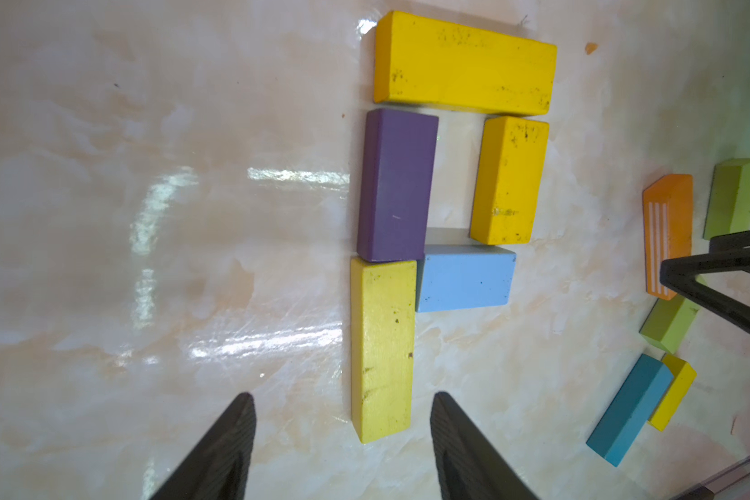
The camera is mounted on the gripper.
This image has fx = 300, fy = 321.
The distance from the camera to the light blue block @ (465, 284) comes out to 0.155 meters.
The width of the short yellow block @ (509, 180) is 0.033 meters.
In camera coordinates, the paler yellow block @ (382, 349) has a depth of 0.146 meters.
The purple block @ (397, 185) is at a depth of 0.130 meters.
Between the long yellow block @ (465, 62) and the paler yellow block @ (382, 349), the distance is 0.126 meters.
